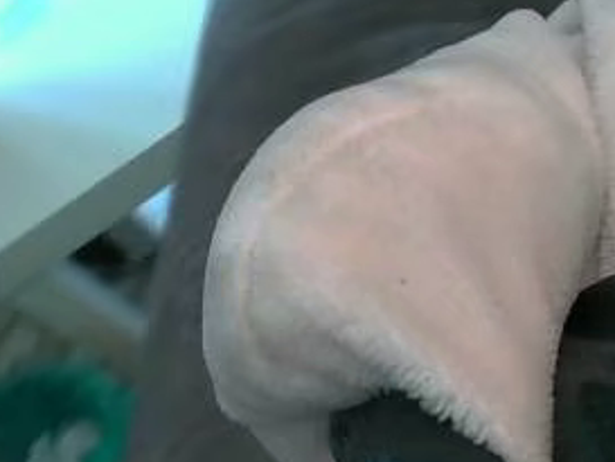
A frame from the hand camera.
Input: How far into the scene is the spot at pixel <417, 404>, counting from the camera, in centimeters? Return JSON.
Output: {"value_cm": 6.7}
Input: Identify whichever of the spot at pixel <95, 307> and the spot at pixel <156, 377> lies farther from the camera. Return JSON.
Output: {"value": "spot at pixel <95, 307>"}
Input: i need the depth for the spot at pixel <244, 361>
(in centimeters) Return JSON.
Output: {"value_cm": 7.7}
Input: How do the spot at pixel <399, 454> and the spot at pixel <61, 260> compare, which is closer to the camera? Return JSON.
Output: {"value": "spot at pixel <399, 454>"}
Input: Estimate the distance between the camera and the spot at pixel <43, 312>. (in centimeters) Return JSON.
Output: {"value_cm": 95.3}
